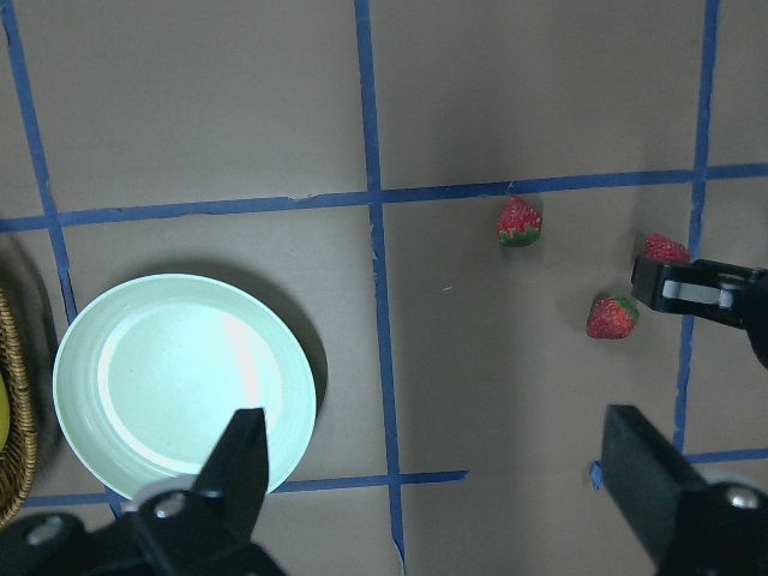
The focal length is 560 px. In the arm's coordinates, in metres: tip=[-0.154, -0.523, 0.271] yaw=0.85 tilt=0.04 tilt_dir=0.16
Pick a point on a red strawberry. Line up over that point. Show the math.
Red strawberry: at (519, 227)
Going straight down, the gripper lands at: (406, 255)
Offset right in the image ≈ 0.077 m
Offset up in the image ≈ 0.024 m
Image right, in the arm's axes = (cos(yaw), sin(yaw)) = (cos(0.85), sin(0.85)) = (0.660, 0.751)
Image up, in the arm's axes = (-sin(yaw), cos(yaw)) = (-0.751, 0.660)
Move = offset right × image right + offset up × image up = 0.077 × (0.660, 0.751) + 0.024 × (-0.751, 0.660) = (0.033, 0.074) m
Target = tip + move = (-0.154, -0.523) + (0.033, 0.074) = (-0.121, -0.449) m
Distance to move = √(0.033² + 0.074²) = 0.081 m
Lined up before moving (within 0.02 m)? 0.081 ≥ 0.02, so no
